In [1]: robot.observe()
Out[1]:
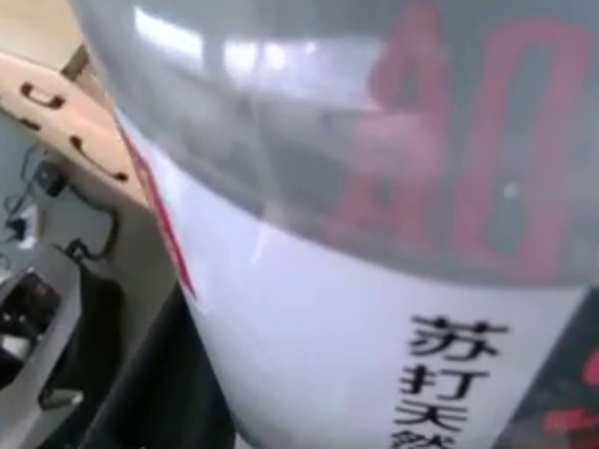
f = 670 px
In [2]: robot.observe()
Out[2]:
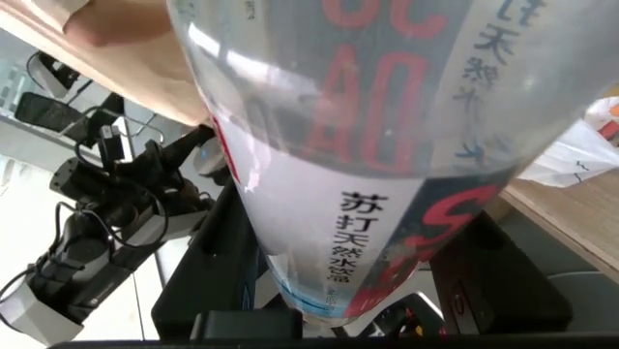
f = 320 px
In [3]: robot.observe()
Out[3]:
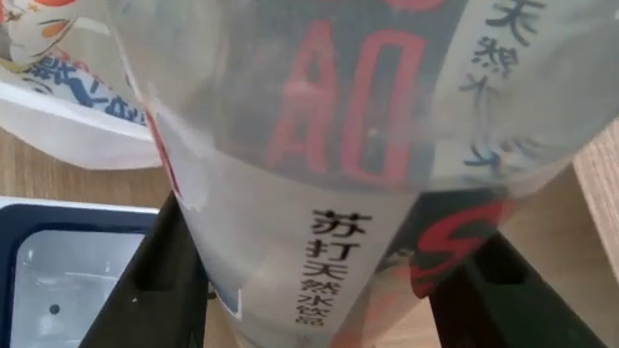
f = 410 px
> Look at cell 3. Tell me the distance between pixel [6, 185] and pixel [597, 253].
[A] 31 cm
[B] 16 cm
[A] 31 cm
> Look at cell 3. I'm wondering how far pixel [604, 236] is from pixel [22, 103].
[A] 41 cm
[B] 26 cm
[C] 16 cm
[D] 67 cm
[B] 26 cm
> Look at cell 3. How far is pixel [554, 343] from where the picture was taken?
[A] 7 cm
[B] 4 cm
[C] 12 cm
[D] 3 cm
[A] 7 cm
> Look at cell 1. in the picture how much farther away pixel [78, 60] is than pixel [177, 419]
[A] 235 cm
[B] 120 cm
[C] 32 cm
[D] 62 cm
[D] 62 cm
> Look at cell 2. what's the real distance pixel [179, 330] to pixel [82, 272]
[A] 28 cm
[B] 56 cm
[B] 56 cm
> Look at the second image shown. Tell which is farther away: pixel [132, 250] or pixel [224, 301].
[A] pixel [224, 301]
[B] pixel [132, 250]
[B] pixel [132, 250]
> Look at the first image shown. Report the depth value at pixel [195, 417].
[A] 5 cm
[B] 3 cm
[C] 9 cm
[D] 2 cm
[C] 9 cm
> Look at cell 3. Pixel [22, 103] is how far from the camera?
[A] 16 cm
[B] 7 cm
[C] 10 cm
[A] 16 cm
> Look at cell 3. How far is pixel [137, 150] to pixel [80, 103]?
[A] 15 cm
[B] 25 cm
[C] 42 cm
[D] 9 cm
[D] 9 cm
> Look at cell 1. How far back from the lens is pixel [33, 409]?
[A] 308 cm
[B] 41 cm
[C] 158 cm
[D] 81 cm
[C] 158 cm
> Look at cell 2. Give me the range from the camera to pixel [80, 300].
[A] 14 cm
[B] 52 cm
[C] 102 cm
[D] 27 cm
[B] 52 cm
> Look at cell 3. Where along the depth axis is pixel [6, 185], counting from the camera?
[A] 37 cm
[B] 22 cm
[B] 22 cm
